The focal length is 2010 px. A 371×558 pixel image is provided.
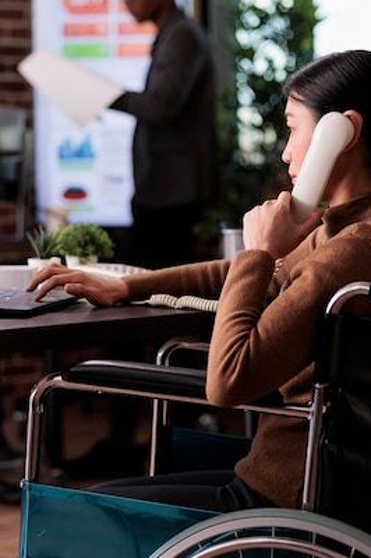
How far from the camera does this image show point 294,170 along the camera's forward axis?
9.96ft

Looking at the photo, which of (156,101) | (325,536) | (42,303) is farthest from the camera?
(156,101)

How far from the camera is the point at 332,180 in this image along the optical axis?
9.71ft

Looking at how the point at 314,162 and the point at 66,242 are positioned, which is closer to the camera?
the point at 314,162

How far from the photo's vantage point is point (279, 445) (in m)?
2.89

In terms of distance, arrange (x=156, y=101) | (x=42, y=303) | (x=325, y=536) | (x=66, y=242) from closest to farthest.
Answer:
(x=325, y=536)
(x=42, y=303)
(x=66, y=242)
(x=156, y=101)

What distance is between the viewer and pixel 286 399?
9.53 feet

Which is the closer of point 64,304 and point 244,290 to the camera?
point 244,290

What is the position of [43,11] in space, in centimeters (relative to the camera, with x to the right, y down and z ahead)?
(-60, -113, 845)

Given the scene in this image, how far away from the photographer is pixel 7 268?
3.93m

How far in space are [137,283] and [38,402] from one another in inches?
32.4

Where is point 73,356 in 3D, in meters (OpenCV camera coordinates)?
(-0.50, 0.34, 8.91)

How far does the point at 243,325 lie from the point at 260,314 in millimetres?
74

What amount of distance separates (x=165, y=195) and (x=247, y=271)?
14.5 feet

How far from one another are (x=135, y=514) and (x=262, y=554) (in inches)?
8.5

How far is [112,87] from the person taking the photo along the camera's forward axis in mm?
5875

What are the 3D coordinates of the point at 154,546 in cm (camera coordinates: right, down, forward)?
(-4, 37, 282)

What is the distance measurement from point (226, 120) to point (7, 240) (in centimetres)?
210

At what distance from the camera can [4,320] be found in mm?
3356

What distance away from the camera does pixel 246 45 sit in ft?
26.5

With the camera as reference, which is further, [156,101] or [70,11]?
[70,11]

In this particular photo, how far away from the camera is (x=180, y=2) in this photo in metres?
8.13

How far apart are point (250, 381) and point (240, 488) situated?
284 millimetres
